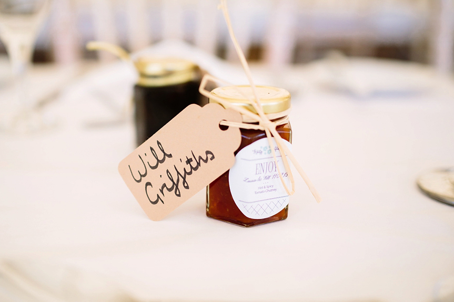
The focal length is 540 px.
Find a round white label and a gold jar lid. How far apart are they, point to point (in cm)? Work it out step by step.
Round white label: pixel (259, 180), depth ≈ 28.3 cm
Gold jar lid: pixel (264, 93), depth ≈ 29.1 cm
Difference in the image plane ≈ 4.6 cm
Depth difference = 29.1 - 28.3 = 0.8 cm
Total distance = √(difference in the image plane² + depth difference²) = √(4.6² + 0.8²) = 4.7 cm
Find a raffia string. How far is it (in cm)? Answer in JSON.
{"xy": [259, 115], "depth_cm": 27.5}
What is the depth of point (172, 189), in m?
0.299
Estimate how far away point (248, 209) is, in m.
0.287
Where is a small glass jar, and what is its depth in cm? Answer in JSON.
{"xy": [252, 164], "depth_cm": 28.2}
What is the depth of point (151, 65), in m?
0.372
